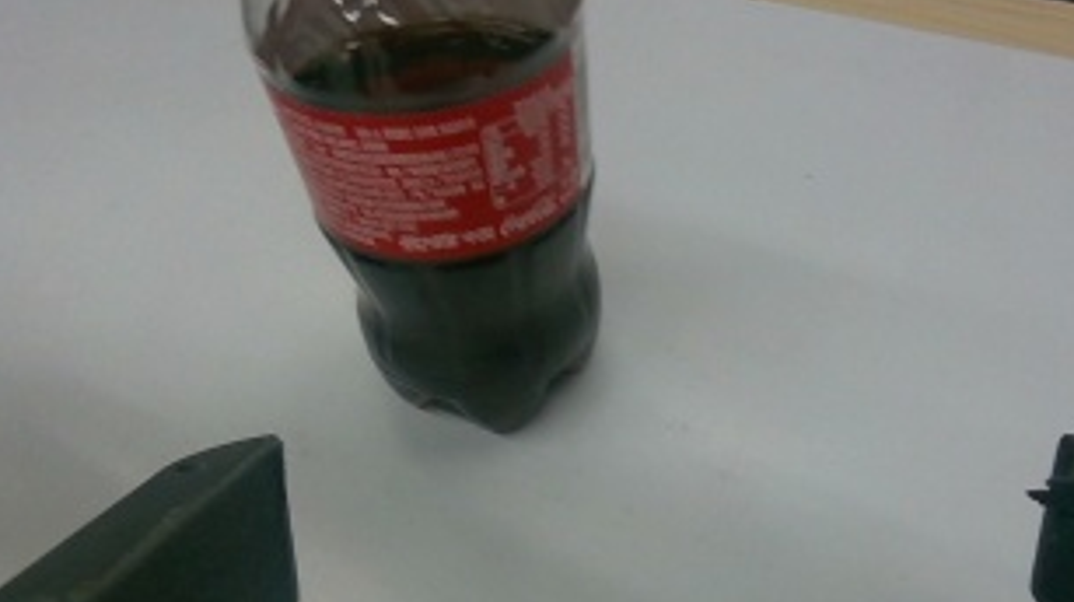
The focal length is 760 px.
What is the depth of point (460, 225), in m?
0.143
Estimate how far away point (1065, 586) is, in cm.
8.5
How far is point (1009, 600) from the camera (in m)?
0.178
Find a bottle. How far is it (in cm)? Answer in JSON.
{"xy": [425, 85], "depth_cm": 12.6}
